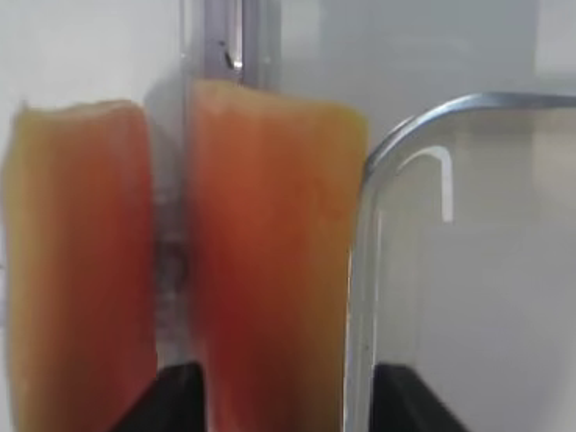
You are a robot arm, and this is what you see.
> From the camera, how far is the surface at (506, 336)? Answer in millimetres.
200 mm
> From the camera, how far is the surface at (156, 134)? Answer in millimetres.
182 mm
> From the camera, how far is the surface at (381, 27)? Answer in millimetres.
178 mm
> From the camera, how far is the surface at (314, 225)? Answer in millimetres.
96 mm
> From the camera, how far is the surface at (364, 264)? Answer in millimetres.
193 mm
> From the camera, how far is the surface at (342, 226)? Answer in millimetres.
96 mm
